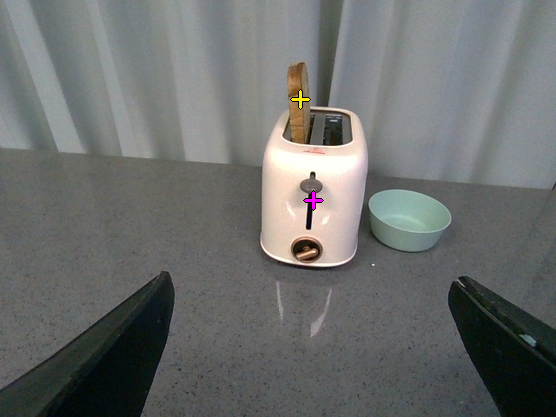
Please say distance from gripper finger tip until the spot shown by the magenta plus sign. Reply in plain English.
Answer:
The gap is 29.2 centimetres.
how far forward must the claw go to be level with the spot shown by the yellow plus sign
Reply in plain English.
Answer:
35.3 centimetres in the pointing direction.
